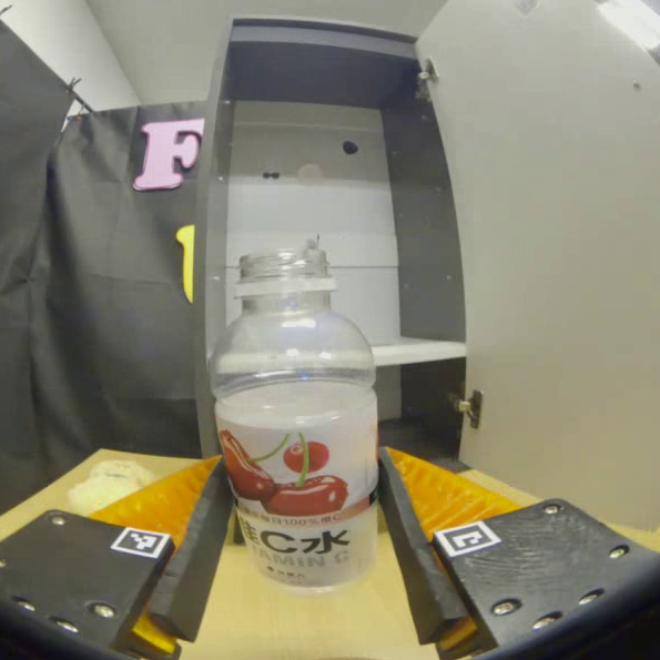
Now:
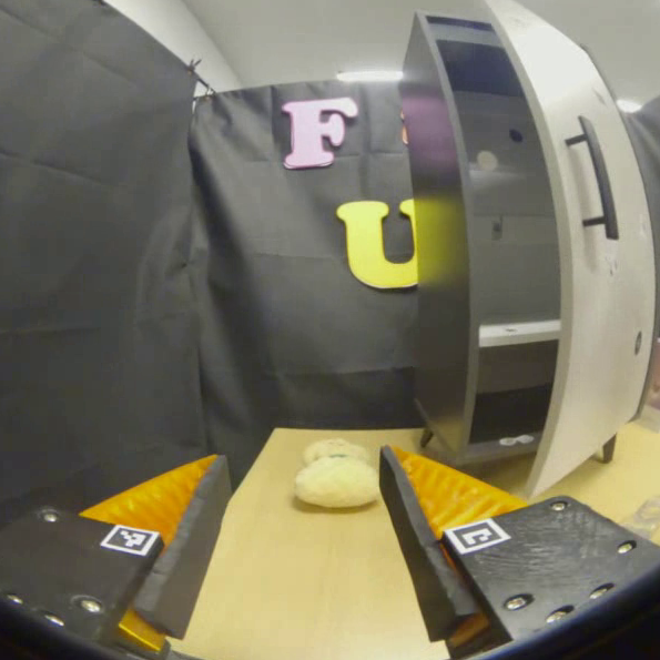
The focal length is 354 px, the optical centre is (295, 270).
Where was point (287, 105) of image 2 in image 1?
[147, 126]
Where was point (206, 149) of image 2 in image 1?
[63, 167]
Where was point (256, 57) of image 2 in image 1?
[151, 75]
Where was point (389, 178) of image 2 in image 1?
hidden
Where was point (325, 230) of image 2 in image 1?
[163, 253]
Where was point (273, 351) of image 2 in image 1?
[101, 373]
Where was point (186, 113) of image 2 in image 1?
[53, 132]
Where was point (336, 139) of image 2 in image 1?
[187, 161]
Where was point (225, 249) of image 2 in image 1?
[64, 268]
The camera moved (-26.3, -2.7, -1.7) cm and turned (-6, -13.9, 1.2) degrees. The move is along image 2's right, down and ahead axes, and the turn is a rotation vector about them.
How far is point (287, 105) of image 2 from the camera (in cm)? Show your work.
Match in image 1: (147, 126)
Lens distortion: too large to triangulate
Estimated depth ≈ 125.1 cm
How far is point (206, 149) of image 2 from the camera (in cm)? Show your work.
Match in image 1: (63, 167)
Lens distortion: too large to triangulate
Estimated depth ≈ 118.5 cm
